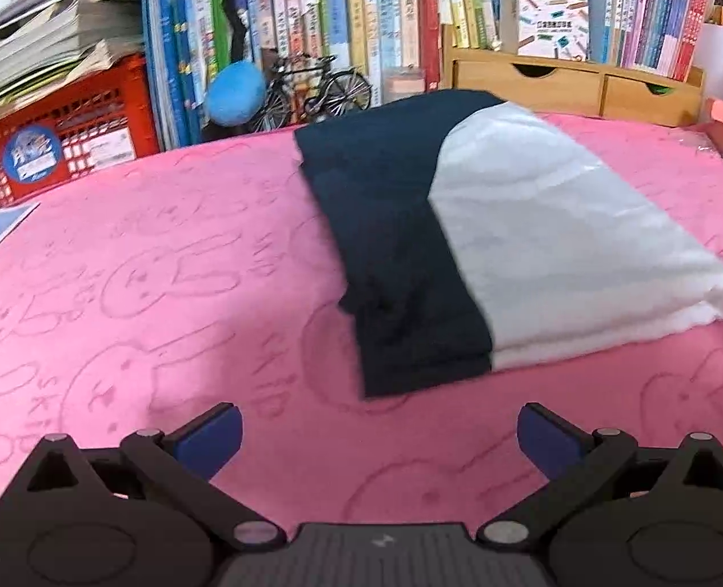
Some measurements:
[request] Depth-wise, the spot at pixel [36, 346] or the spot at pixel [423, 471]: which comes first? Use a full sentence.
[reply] Of the spot at pixel [36, 346] and the spot at pixel [423, 471], the shallower in depth is the spot at pixel [423, 471].
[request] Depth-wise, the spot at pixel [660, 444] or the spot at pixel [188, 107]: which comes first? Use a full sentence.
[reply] Of the spot at pixel [660, 444] and the spot at pixel [188, 107], the shallower in depth is the spot at pixel [660, 444].
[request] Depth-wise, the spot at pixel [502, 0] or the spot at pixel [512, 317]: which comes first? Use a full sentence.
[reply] Of the spot at pixel [502, 0] and the spot at pixel [512, 317], the shallower in depth is the spot at pixel [512, 317].
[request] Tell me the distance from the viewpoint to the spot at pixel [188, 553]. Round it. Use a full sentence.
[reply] The spot at pixel [188, 553] lies at roughly 5 centimeters from the camera.
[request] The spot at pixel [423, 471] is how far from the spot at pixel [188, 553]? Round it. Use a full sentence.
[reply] The Euclidean distance from the spot at pixel [188, 553] to the spot at pixel [423, 471] measures 11 centimeters.
